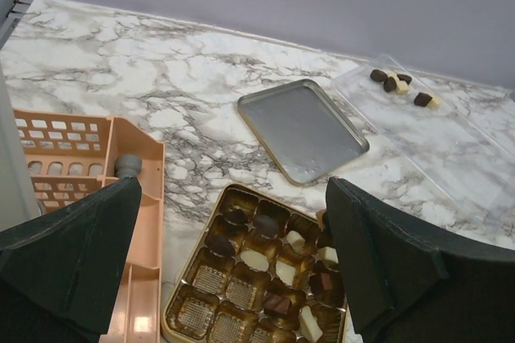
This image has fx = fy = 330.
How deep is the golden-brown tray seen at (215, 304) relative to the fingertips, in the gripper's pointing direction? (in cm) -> 1.4 centimetres
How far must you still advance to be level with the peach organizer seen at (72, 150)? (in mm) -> 185 millimetres
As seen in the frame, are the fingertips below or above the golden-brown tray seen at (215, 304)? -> above
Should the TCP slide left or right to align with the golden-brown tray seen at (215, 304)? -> left
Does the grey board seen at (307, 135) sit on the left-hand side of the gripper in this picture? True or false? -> false
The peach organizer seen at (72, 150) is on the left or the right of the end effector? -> left
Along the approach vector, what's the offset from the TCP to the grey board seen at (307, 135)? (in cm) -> 29.6 centimetres
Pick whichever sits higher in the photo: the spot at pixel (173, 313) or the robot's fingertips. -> the robot's fingertips
